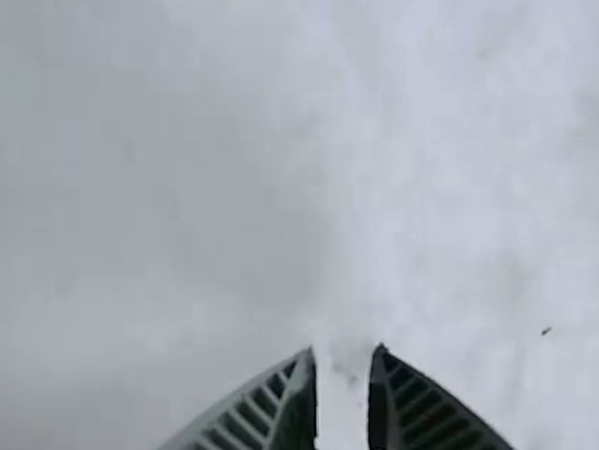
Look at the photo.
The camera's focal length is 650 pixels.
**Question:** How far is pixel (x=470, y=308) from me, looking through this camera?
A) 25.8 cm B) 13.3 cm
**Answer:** B) 13.3 cm

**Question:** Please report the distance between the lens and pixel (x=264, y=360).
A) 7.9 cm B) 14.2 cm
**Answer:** B) 14.2 cm

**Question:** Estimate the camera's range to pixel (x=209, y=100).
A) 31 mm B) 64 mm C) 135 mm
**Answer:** C) 135 mm

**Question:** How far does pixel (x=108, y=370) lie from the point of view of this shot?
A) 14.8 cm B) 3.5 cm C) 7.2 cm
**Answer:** A) 14.8 cm

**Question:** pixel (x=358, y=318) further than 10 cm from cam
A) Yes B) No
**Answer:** A) Yes

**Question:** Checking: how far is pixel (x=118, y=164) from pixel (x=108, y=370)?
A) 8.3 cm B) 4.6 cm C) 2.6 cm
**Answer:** B) 4.6 cm

